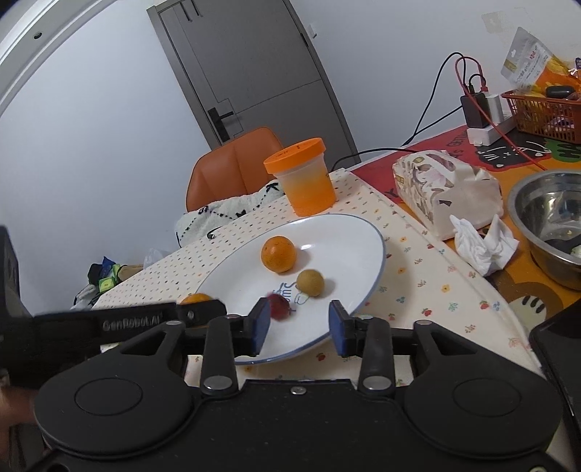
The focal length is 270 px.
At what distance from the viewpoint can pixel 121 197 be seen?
1.587m

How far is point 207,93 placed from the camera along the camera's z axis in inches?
57.19

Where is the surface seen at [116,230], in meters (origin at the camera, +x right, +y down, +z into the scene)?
(-1.321, -0.068, 1.662)

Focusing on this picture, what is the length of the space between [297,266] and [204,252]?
0.858 feet

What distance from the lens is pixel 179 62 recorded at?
4.361 ft

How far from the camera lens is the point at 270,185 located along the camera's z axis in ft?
2.845

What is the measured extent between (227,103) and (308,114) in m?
0.523

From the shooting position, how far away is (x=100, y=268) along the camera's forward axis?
5.305 feet

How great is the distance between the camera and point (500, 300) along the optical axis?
15.1cm

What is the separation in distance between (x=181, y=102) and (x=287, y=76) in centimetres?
69.4

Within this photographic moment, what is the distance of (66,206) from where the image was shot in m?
1.497

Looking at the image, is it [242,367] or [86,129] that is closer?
[242,367]

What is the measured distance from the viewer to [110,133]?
1408 mm

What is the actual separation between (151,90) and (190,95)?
0.290 meters

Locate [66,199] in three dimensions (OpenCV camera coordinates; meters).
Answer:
(-1.750, -0.307, 1.480)

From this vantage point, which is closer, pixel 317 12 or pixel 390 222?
pixel 390 222

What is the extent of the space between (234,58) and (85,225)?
160.1 centimetres

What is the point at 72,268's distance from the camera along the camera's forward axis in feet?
5.479

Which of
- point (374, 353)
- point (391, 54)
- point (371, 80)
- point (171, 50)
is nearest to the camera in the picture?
point (374, 353)

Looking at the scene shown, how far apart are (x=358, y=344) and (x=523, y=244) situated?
8.20 inches

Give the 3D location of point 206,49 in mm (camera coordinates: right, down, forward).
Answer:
(-577, -1197, 1332)

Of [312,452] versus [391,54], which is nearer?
[312,452]

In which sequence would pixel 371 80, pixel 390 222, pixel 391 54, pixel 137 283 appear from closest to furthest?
pixel 390 222 < pixel 137 283 < pixel 391 54 < pixel 371 80
